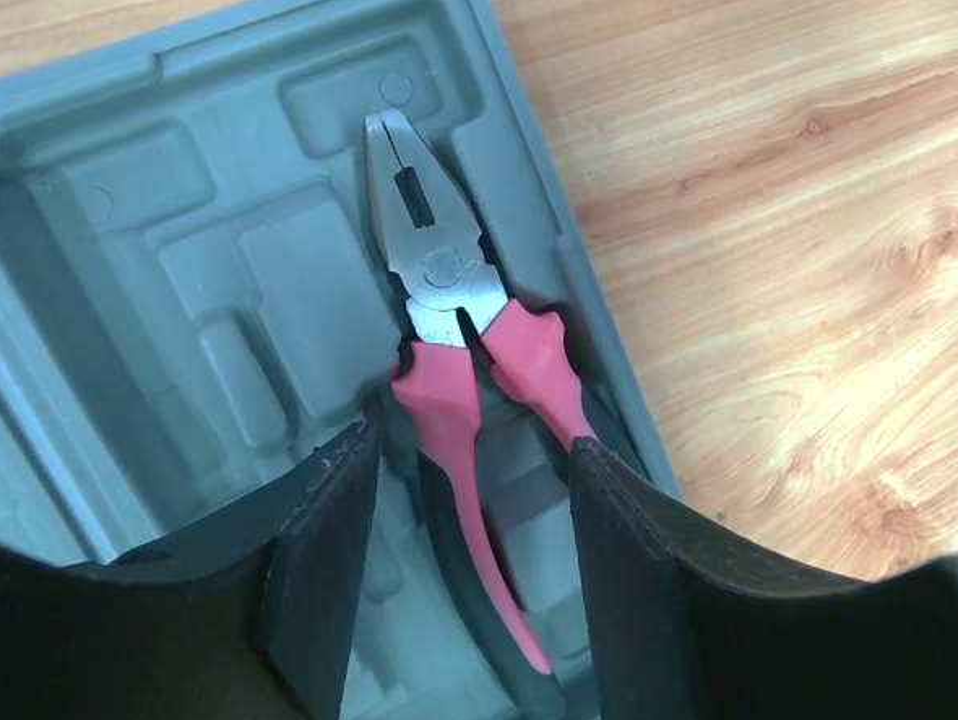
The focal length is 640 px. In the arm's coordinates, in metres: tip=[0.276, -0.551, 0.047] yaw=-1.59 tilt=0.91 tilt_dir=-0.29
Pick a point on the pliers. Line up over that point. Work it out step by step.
Pliers: pixel (426, 228)
Going straight down, the gripper lands at: (468, 445)
Error right in the image ≈ -0.011 m
Error up in the image ≈ 0.051 m
Image right, in the arm's axes = (cos(yaw), sin(yaw)) = (cos(-1.59), sin(-1.59)) = (-0.019, -1.000)
Image up, in the arm's axes = (-sin(yaw), cos(yaw)) = (1.000, -0.019)
Move = error right × image right + error up × image up = -0.011 × (-0.019, -1.000) + 0.051 × (1.000, -0.019) = (0.051, 0.010) m
Goal = tip + move = (0.276, -0.551) + (0.051, 0.010) = (0.327, -0.541) m
Distance to move = √(0.051² + 0.010²) = 0.052 m
Lined up before moving (within 0.02 m)? 0.052 ≥ 0.02, so no
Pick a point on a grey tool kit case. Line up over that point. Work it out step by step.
Grey tool kit case: pixel (169, 301)
Going straight down, the gripper lands at: (468, 445)
Error right in the image ≈ -0.068 m
Error up in the image ≈ 0.033 m
Image right, in the arm's axes = (cos(yaw), sin(yaw)) = (cos(-1.59), sin(-1.59)) = (-0.019, -1.000)
Image up, in the arm's axes = (-sin(yaw), cos(yaw)) = (1.000, -0.019)
Move = error right × image right + error up × image up = -0.068 × (-0.019, -1.000) + 0.033 × (1.000, -0.019) = (0.034, 0.067) m
Goal = tip + move = (0.276, -0.551) + (0.034, 0.067) = (0.310, -0.484) m
Distance to move = √(0.034² + 0.067²) = 0.075 m
Lined up before moving (within 0.02 m)? 0.075 ≥ 0.02, so no
